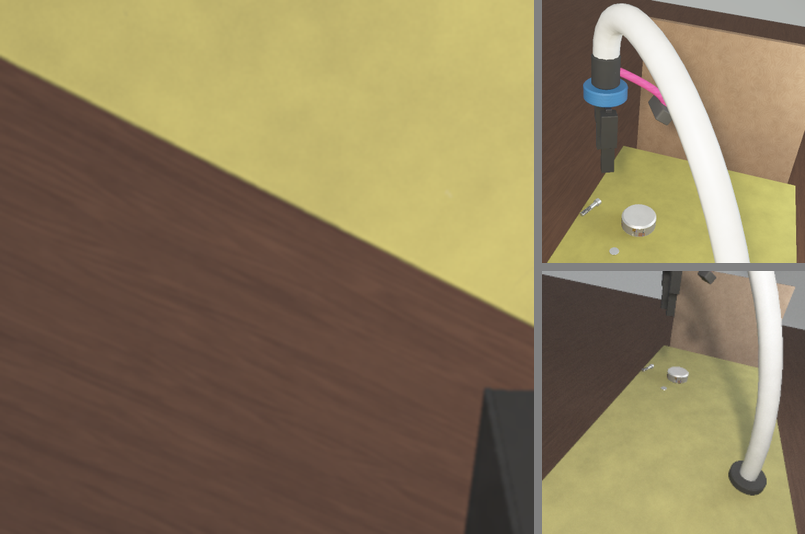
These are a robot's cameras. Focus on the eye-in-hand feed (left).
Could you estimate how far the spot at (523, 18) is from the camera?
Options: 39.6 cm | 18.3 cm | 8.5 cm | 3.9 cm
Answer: 39.6 cm
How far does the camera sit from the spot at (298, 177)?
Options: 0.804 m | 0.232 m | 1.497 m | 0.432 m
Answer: 0.432 m
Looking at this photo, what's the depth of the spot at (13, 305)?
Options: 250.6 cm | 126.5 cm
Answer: 126.5 cm
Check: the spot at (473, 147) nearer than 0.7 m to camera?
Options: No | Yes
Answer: Yes
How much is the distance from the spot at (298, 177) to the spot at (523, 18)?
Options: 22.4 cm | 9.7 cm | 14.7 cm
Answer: 9.7 cm
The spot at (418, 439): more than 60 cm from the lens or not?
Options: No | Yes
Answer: Yes
